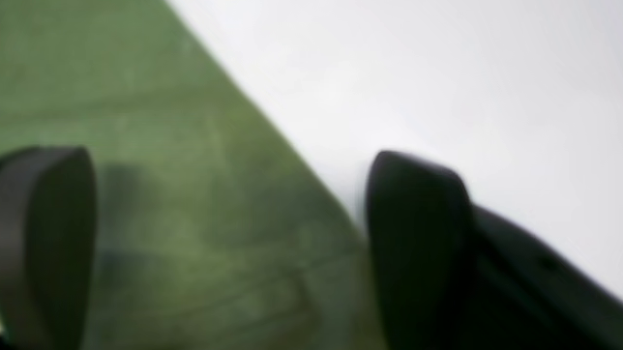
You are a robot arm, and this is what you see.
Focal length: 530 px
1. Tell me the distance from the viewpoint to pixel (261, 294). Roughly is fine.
About 14 centimetres.
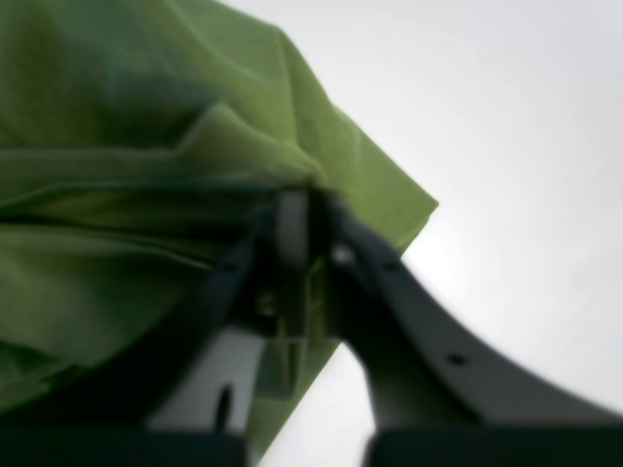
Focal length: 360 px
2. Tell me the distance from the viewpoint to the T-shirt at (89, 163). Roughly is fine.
About 12 centimetres.
